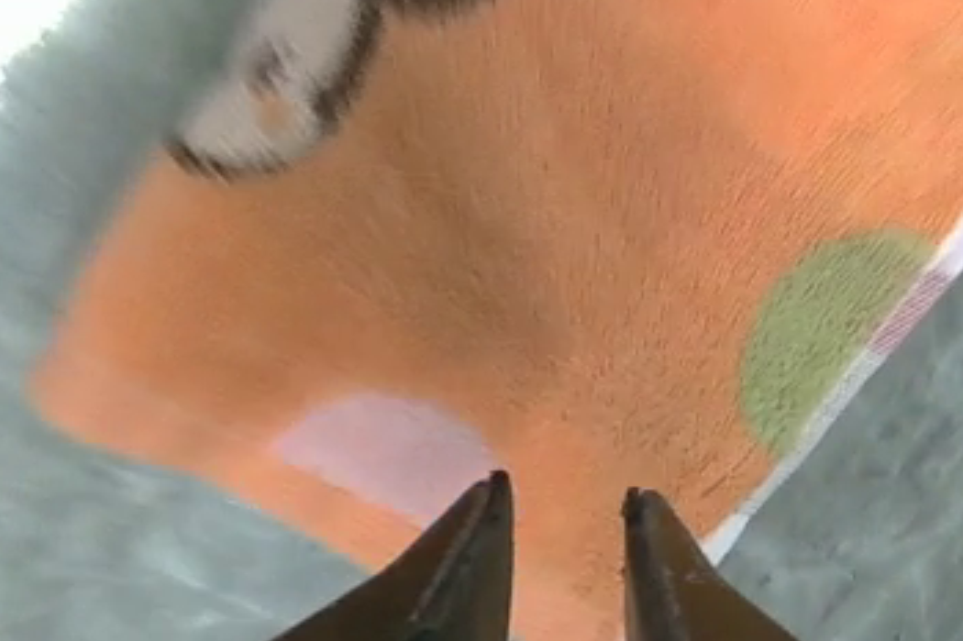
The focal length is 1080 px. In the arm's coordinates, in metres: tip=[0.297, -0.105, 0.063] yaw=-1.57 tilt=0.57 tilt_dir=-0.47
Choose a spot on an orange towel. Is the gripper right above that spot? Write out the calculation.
Orange towel: pixel (672, 39)
Going straight down, the gripper lands at: (508, 395)
Gap right in the picture ≈ 0.027 m
Gap up in the picture ≈ 0.059 m
Picture right, in the arm's axes = (cos(yaw), sin(yaw)) = (cos(-1.57), sin(-1.57)) = (0.001, -1.000)
Picture up, in the arm's axes = (-sin(yaw), cos(yaw)) = (1.000, 0.001)
Move = gap right × picture right + gap up × picture up = 0.027 × (0.001, -1.000) + 0.059 × (1.000, 0.001) = (0.059, -0.027) m
New position = tip + move = (0.297, -0.105) + (0.059, -0.027) = (0.356, -0.132) m
Length of the move = √(0.059² + (-0.027)²) = 0.065 m
Lined up (within 0.02 m)? 0.065 ≥ 0.02, so no
